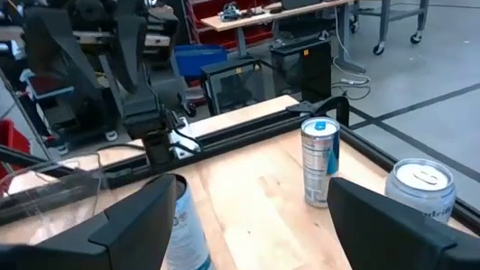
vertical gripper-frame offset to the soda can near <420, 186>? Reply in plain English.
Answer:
Shift 100 mm down to line up.
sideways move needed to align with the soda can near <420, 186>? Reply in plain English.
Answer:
It comes to 191 mm to the right.
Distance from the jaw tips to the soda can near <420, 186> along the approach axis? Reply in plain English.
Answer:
168 mm more.
